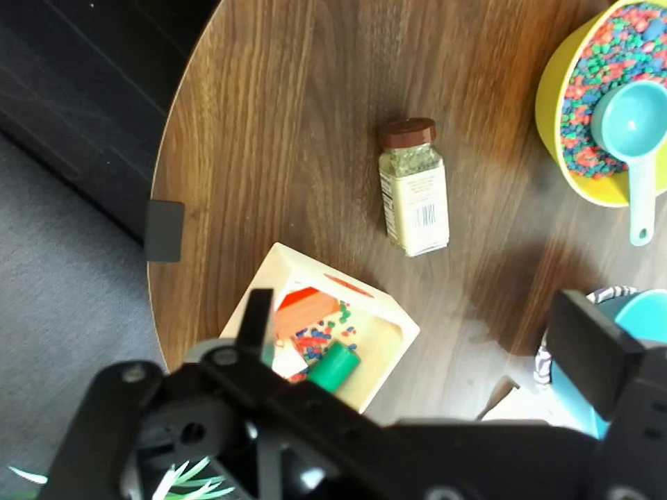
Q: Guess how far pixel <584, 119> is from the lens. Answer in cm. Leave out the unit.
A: 43.0
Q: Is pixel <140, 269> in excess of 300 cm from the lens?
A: no
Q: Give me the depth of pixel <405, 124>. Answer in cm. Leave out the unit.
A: 40.1
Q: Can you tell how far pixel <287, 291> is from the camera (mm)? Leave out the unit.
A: 385
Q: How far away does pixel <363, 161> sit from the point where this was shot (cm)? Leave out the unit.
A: 42.5
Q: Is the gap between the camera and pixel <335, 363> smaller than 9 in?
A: no
